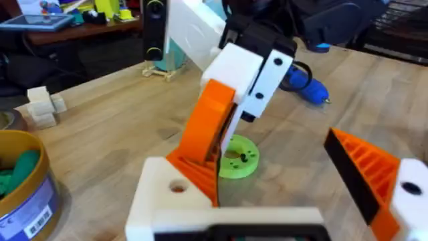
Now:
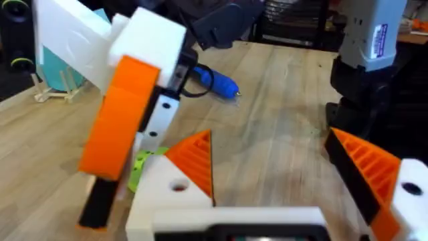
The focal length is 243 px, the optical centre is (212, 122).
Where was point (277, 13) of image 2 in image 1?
[388, 20]
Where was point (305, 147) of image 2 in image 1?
hidden
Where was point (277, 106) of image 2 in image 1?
[370, 122]
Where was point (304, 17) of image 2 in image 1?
[424, 29]
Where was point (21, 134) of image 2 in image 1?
[128, 99]
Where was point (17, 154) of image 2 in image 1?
[124, 115]
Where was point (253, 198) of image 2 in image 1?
[325, 209]
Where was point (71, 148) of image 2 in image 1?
[164, 119]
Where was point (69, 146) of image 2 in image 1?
[163, 117]
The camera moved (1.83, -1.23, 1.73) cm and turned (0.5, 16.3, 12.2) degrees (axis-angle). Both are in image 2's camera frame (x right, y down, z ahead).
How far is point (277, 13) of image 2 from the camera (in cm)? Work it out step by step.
In image 1: (388, 20)
Lens distortion: small
With the camera's turn undone = (388, 20) rotated by (-0.5, -16.3, -12.2) degrees = (278, 12)
Disparity in x = 278 - 277 = 1 px, too small to triangulate
Depth ≈ 183.2 cm
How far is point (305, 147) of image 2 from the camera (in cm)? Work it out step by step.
In image 1: hidden, so can't triangulate
Depth ≈ 43.8 cm
